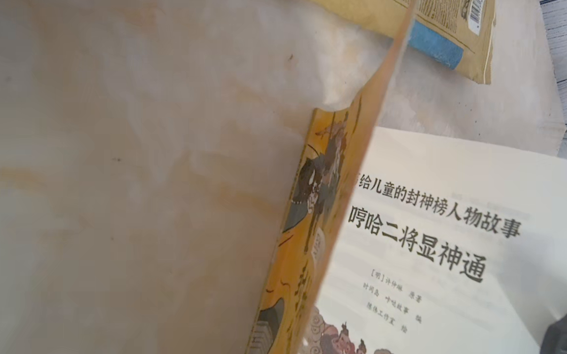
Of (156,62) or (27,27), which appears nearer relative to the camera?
(27,27)

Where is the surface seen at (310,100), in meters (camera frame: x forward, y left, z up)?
(0.205, -0.018, 0.044)

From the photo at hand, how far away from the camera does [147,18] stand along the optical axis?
0.144m

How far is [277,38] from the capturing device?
0.595 ft

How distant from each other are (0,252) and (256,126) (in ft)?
0.362

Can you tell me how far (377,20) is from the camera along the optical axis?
0.209 m

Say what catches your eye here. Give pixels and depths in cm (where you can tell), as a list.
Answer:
- cover [309,250]
- title page [446,290]: 14.2 cm

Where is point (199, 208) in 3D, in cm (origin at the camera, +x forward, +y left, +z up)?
(17.5, 4.0, -1.5)

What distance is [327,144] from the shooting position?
0.179 m

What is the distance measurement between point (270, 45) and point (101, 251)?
12.0cm

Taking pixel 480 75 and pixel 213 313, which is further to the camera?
pixel 480 75

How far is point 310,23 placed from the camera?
192 mm

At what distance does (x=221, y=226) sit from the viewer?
0.606ft

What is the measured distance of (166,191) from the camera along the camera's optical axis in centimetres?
16.3

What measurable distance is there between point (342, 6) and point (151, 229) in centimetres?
15.1

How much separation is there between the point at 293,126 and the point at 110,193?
99 mm

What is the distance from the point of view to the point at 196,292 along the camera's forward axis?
0.184 metres
